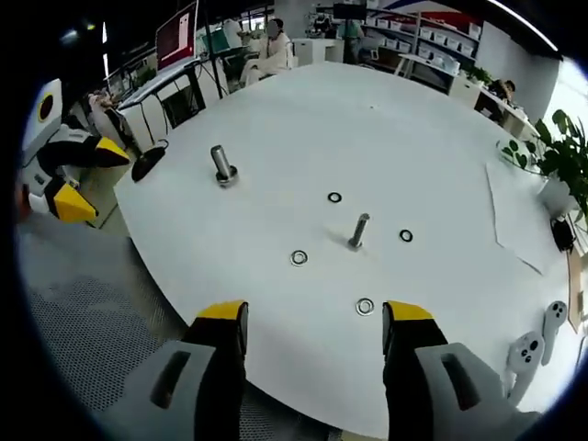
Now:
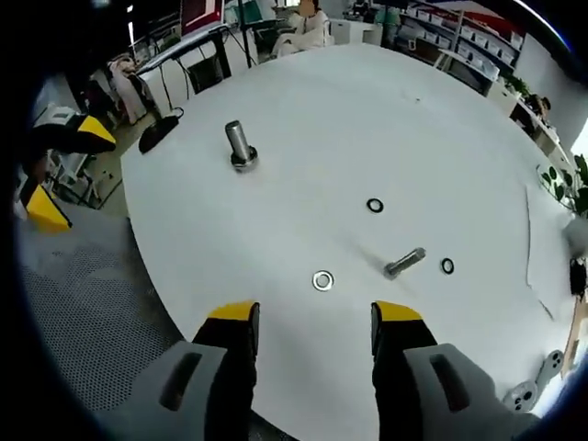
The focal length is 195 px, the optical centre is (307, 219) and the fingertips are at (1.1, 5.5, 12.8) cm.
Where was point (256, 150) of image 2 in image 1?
[236, 168]
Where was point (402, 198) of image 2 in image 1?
[362, 188]
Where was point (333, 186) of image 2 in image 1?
[300, 187]
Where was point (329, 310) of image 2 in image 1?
[305, 281]
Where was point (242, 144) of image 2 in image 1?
[224, 164]
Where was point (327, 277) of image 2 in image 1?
[301, 255]
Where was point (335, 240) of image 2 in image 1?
[305, 227]
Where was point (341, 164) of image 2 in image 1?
[306, 170]
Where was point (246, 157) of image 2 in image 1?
[228, 174]
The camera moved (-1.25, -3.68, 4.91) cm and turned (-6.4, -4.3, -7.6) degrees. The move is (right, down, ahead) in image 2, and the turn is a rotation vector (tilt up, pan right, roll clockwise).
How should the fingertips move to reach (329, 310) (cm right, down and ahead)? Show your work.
In image 1: (305, 281)
Lens distortion: too large to triangulate
Depth ≈ 16.0 cm
Right of the camera ≈ 2.0 cm
Down from the camera ≈ 8.1 cm
Offset = (right, down, depth) - fingertips = (2.0, 8.1, 16.0) - (1.1, 5.5, 12.8) = (0.9, 2.6, 3.2) cm
Between the fingers? no
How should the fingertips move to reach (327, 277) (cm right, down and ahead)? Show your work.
In image 1: (301, 255)
Lens distortion: small
Without the rotation = (301, 255) rotated by (6.4, 4.3, 7.6) degrees = (312, 233)
Disparity in y = 233 - 277 = -44 px
Pixels from centre = 233 - 219 = 14 px
Depth = (focal length × move down - pixels from centre × move ahead) / disparity = (195 × (-3.68) - 14 × 4.91) / (-44) = (-717.6 - 68.74) / (-44) = -786.34 / (-44) = 17.9 cm
Right of the camera ≈ 1.9 cm
Down from the camera ≈ 5.5 cm
Offset = (right, down, depth) - fingertips = (1.9, 5.5, 17.9) - (1.1, 5.5, 12.8) = (0.8, 0.0, 5.1) cm
Between the fingers? no
